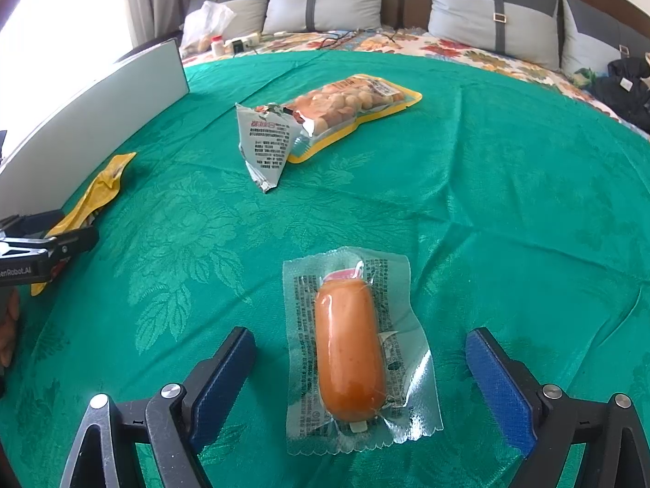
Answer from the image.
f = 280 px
The estimated width of the sausage pack is 58 mm.
The z-distance from the camera to the small silver triangular packet is 174 mm.
